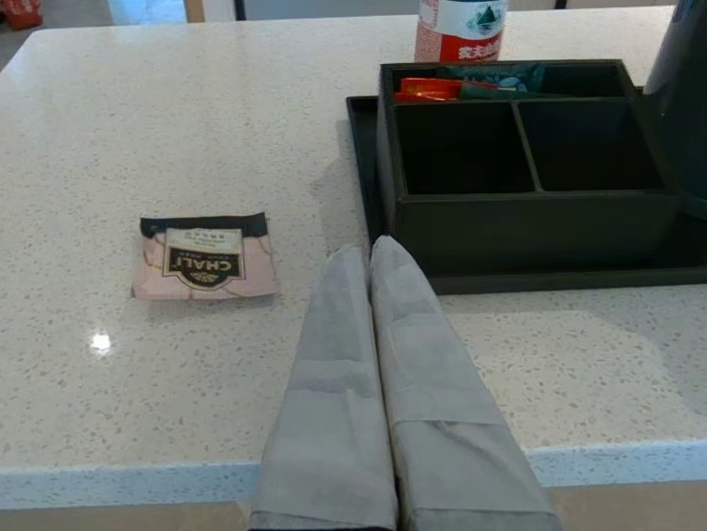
The spot at (x=548, y=118) — depth?
Answer: ~40.2 cm.
Need depth of the spot at (x=76, y=297) from the camera.
Answer: ~37.1 cm.
Taking depth into account, what's the distance between the spot at (x=639, y=268) and the spot at (x=443, y=126)?
Answer: ~15.2 cm.
Need depth of the spot at (x=216, y=50) from the camera.
Answer: ~67.6 cm.
For this image, is the camera closer to the spot at (x=443, y=126) or not, when compared with the spot at (x=162, y=14)?
Answer: Yes.
Is it the case that the spot at (x=28, y=147) lies farther from the camera than the spot at (x=639, y=268)?
Answer: Yes.
